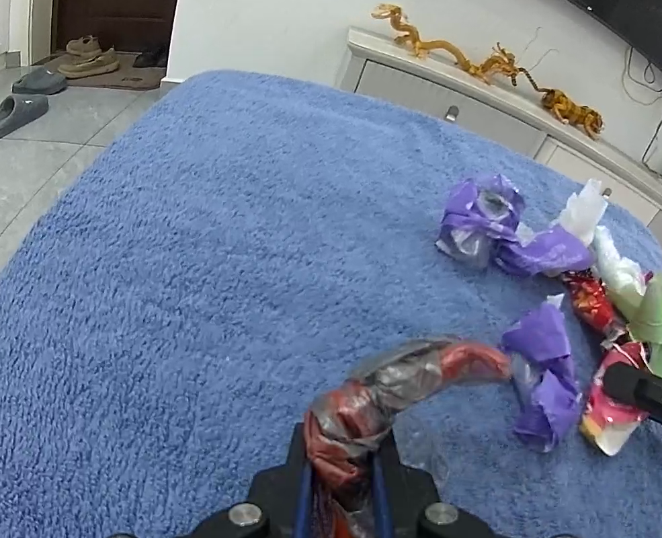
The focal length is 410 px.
(1) Please tell me the depth of the point at (308, 327) as seen from the camera. In cm, please. Digits only.
Solution: 17.4
(2) Say the depth of the point at (397, 265). In cm, please. Digits only.
Solution: 22.0
(3) Where along the depth axis is the point at (471, 267), counting from the camera in cm? Digits only.
Solution: 23.7
